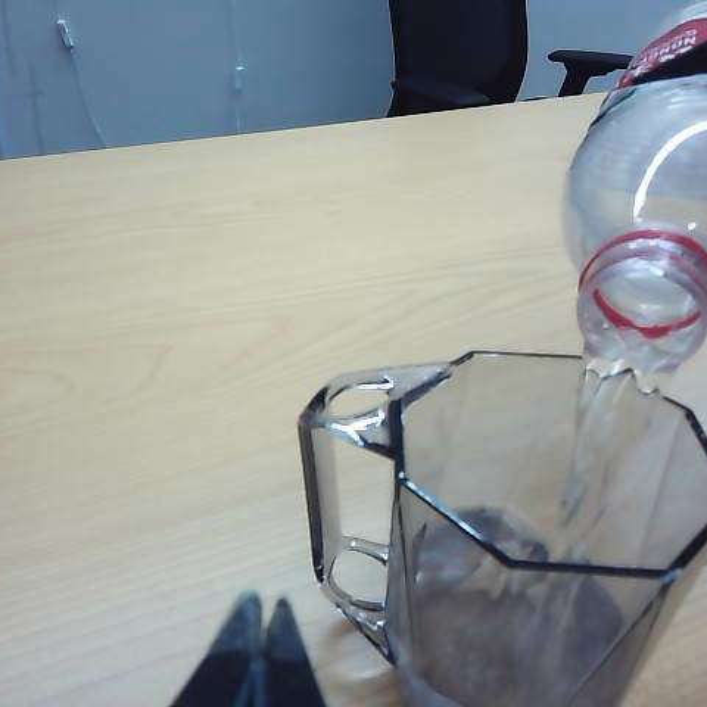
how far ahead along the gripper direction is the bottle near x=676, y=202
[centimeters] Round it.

11 cm

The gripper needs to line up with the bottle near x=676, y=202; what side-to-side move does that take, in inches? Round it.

4 in right

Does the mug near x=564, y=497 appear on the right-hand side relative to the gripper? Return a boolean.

true

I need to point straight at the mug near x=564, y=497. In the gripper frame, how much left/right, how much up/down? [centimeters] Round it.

8 cm right; 6 cm down

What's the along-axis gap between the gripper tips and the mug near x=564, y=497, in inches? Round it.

4 in

